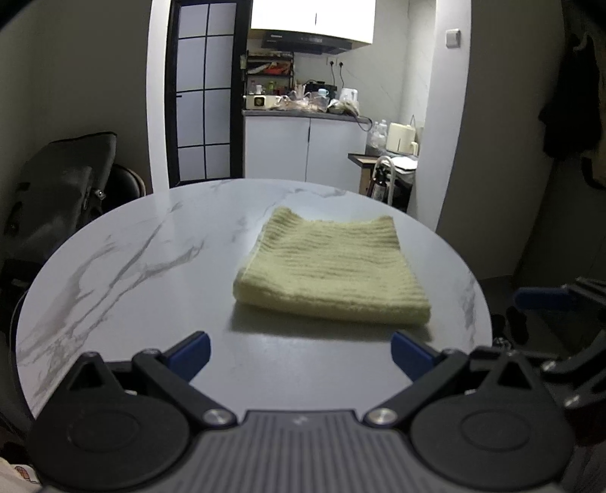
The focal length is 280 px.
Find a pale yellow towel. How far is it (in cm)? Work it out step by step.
Pixel: (327, 269)
Edges: (249, 258), (411, 271)
Span in pixels = √((411 - 249)² + (271 - 258)²) = 163 px
Real span ≈ 16.1 cm
Depth = focal length · real span / span in pixels = 280 · 16.1 / 163 = 27.7 cm
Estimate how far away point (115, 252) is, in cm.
28.5
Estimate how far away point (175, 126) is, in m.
2.093
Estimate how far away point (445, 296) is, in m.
0.263
